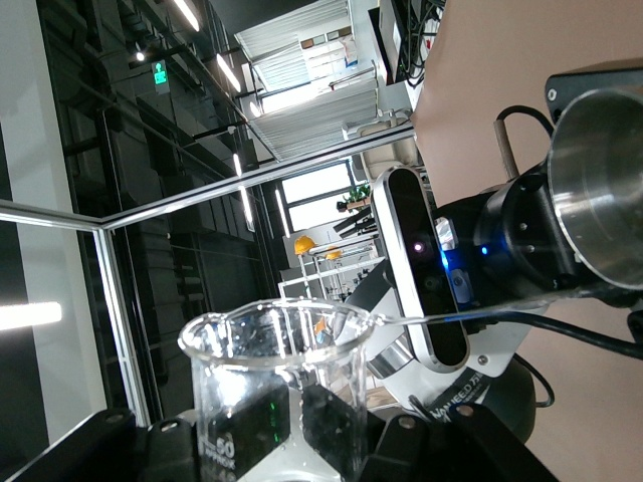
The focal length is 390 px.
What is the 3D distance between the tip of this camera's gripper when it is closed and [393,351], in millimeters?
106

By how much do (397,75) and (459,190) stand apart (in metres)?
0.420

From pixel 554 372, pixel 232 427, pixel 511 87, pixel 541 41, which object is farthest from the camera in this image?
pixel 554 372

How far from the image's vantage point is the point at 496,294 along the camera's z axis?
0.198m

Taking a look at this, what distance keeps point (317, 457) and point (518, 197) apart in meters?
0.139

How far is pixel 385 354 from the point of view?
0.837 feet

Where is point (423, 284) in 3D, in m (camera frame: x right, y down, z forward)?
(0.047, 0.020, 0.182)

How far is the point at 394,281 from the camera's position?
203 millimetres

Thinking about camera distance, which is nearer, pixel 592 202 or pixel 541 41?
pixel 592 202

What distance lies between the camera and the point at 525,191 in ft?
0.566

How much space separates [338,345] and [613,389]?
0.569 metres

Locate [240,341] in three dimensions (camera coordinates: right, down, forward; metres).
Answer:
(-0.027, 0.032, 0.125)

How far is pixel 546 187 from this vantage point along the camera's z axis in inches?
6.66

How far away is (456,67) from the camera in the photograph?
2.429 ft

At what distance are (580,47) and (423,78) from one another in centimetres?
63.5

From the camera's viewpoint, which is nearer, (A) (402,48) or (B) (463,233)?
(B) (463,233)

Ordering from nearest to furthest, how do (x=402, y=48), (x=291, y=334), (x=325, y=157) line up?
(x=291, y=334) < (x=402, y=48) < (x=325, y=157)

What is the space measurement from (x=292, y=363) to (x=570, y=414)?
2.450 feet

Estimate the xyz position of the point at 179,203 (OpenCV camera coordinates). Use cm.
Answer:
(-50.1, -13.6, 134.5)

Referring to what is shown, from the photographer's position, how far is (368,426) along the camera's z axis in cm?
11.1

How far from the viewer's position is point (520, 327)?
0.738 feet

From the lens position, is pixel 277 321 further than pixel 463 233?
No

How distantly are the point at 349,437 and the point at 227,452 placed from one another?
1.22 inches

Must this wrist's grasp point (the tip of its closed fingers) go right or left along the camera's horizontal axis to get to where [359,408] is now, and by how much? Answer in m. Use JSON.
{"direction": "right", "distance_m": 0.020}

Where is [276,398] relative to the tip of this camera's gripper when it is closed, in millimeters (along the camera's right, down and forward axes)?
(-1, -22, -70)

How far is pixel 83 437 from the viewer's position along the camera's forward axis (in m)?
0.091

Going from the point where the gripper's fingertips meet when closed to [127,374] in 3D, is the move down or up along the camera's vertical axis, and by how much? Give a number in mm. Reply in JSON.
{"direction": "down", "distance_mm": 387}
